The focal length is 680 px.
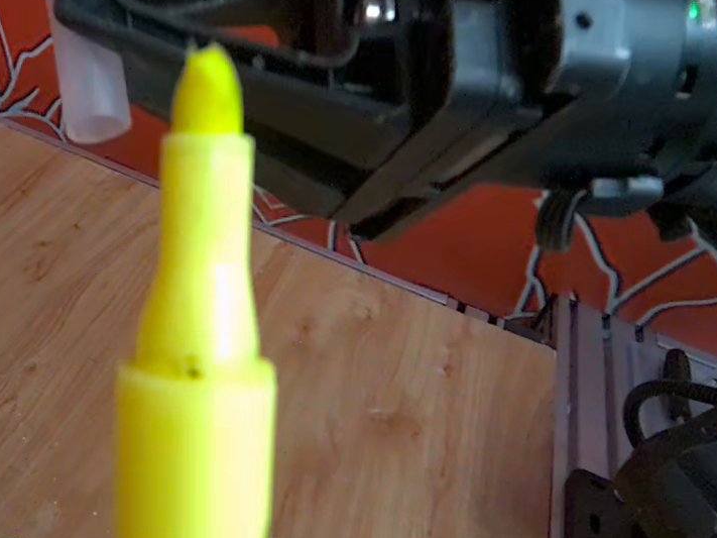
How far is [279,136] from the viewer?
169mm

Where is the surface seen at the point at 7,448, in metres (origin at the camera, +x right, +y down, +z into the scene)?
(-0.226, 0.110, 0.398)

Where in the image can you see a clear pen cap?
(92,90)

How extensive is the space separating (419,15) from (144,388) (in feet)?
0.367

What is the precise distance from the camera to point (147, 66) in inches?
5.84

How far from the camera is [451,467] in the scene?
52.1cm

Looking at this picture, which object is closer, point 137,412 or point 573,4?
point 137,412

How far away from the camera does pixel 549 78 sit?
134mm

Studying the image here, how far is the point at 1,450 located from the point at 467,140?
1.231 ft

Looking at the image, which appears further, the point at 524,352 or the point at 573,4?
the point at 524,352

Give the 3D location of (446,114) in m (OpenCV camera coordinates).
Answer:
(0.014, -0.027, 0.137)

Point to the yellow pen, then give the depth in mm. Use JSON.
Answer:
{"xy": [195, 517], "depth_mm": 55}

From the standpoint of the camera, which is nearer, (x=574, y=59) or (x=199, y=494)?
(x=199, y=494)

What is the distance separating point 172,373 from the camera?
0.054 metres

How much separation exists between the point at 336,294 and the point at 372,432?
0.482ft

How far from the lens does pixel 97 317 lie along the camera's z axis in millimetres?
510

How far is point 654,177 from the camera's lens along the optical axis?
18.7cm

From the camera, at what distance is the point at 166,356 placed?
55 mm

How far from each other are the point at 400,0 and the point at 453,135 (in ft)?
0.091
